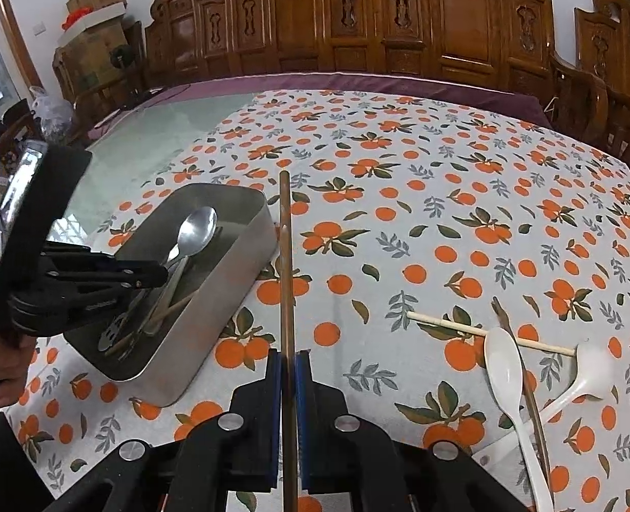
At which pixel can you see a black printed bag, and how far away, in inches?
not in this picture
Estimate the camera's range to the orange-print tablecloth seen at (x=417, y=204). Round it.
13 inches
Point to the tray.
(x=217, y=291)
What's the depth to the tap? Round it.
no tap visible
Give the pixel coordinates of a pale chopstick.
(x=469, y=329)
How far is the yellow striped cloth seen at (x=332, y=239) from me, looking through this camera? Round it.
not visible
